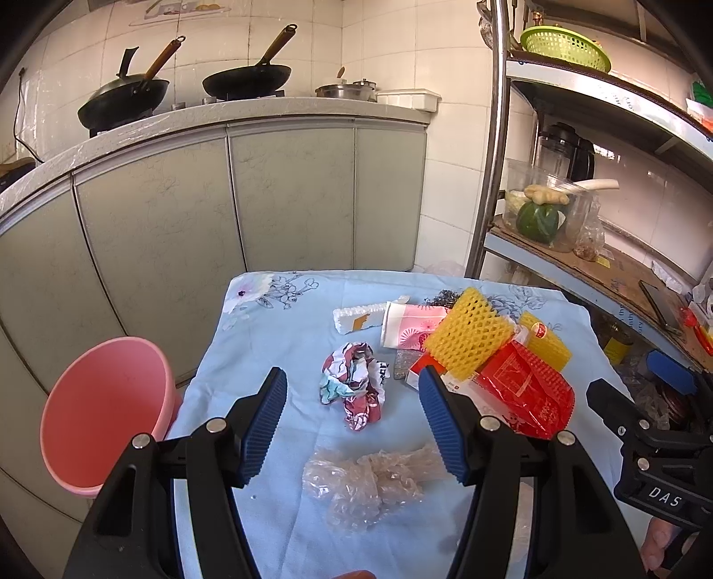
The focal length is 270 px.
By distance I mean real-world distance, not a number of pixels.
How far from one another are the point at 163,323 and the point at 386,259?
0.874 meters

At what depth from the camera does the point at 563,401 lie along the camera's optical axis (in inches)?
7.25

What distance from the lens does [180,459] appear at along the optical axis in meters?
0.062

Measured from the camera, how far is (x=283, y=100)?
0.541 m

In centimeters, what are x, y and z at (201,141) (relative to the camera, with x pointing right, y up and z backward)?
(-35.4, 37.2, -48.2)

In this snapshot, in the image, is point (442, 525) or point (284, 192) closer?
point (442, 525)

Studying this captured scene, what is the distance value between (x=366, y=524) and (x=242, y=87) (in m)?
1.021

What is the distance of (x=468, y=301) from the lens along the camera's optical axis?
0.245m

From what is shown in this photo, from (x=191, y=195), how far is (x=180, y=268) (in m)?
0.188

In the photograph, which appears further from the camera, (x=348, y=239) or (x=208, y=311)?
(x=348, y=239)

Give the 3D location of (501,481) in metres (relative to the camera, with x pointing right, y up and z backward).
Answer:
(0.037, -0.045, -0.051)

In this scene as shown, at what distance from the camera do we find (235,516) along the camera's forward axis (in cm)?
4.5

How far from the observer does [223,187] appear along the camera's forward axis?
22.88 inches

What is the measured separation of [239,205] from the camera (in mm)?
635

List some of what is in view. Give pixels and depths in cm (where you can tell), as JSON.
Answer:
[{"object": "pink bin", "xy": [105, 413]}, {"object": "blue floral cloth", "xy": [276, 339], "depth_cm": 30.6}, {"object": "crumpled printed wrapper", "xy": [355, 385], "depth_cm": 20.4}]

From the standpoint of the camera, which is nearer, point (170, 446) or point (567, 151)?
point (170, 446)

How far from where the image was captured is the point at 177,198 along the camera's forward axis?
0.514m

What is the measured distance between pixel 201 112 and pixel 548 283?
871mm
